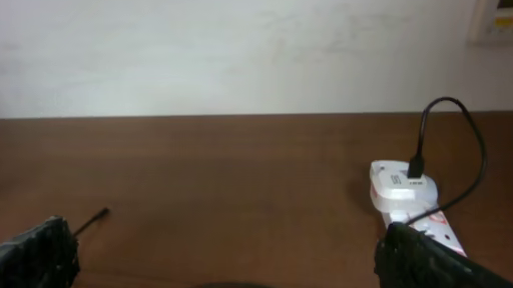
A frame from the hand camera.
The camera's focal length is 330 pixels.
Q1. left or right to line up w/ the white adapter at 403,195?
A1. right

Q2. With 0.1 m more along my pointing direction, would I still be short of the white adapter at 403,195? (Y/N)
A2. Y

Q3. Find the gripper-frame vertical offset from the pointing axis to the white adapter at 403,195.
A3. down 0.170 m

